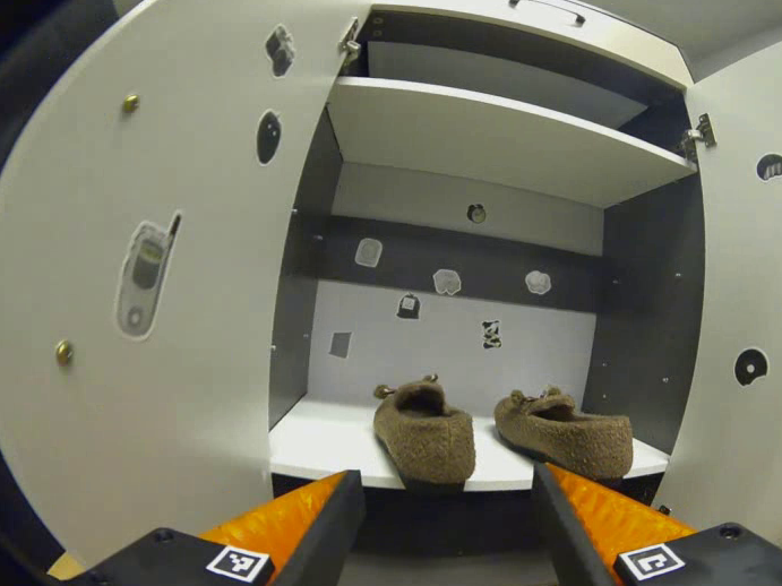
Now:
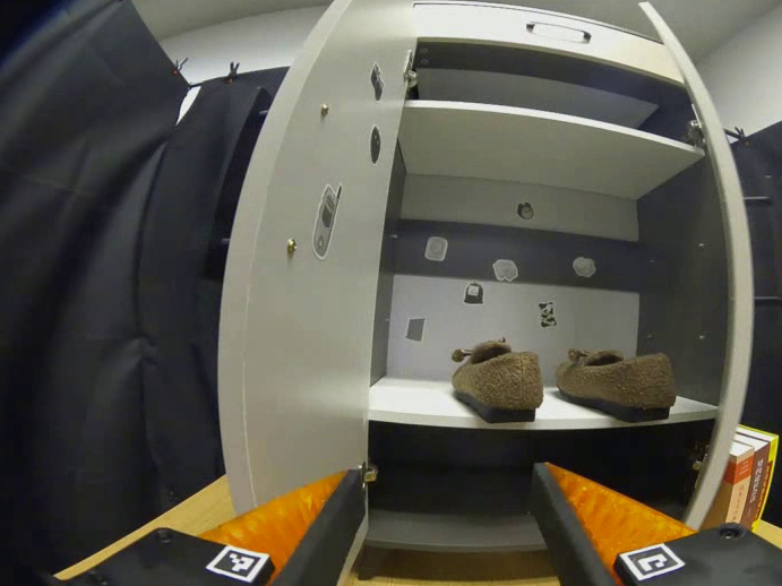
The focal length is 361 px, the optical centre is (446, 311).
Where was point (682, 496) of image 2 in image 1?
hidden
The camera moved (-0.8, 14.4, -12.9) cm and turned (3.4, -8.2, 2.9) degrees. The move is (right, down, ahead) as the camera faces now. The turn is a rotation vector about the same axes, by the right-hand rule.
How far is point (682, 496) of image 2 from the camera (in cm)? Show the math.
Same point in image 1: hidden, so can't triangulate
Estimated depth: about 39.1 cm
